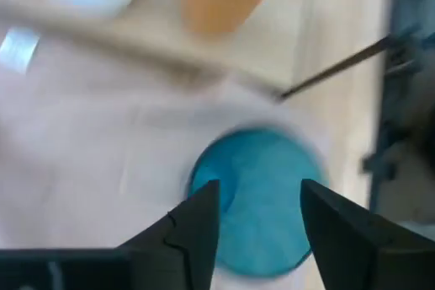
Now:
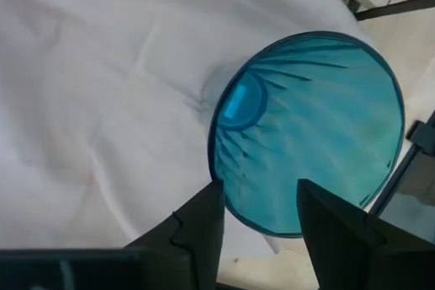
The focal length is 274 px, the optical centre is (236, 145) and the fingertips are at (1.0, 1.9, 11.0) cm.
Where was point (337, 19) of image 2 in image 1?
[263, 108]
